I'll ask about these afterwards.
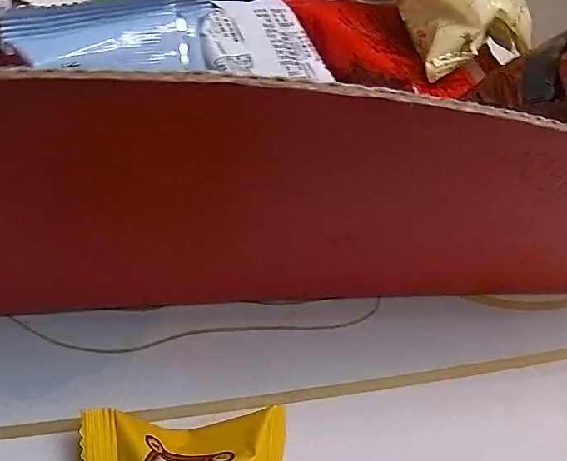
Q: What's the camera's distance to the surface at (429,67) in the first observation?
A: Roughly 21.0 centimetres.
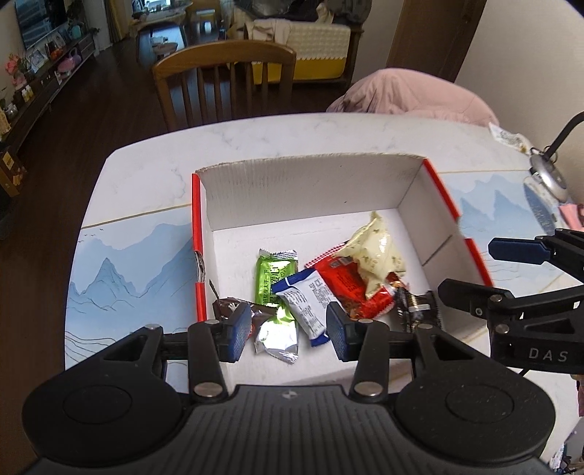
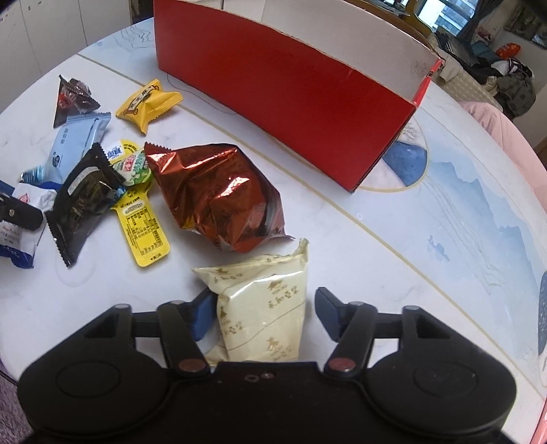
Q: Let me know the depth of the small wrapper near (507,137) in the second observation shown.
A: Maybe 58.4 centimetres.
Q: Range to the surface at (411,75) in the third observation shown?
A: About 25.3 centimetres.
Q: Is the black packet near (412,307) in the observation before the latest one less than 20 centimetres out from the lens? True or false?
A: False
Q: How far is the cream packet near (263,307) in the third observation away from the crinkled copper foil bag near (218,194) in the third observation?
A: Around 6.0 centimetres.
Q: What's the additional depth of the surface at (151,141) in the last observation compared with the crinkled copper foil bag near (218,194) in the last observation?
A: Depth difference is 7.9 centimetres.
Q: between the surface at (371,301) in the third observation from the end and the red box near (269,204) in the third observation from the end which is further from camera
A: The surface at (371,301) in the third observation from the end.
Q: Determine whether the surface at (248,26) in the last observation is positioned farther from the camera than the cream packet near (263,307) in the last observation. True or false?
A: True
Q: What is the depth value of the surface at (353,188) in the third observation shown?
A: Looks like 21.4 centimetres.
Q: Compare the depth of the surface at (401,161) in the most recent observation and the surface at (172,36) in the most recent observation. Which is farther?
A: The surface at (401,161) in the most recent observation lies farther out.
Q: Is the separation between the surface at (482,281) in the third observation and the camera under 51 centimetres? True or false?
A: True
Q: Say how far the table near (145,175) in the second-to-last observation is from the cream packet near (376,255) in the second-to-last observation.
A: Estimated: 36.7 centimetres.
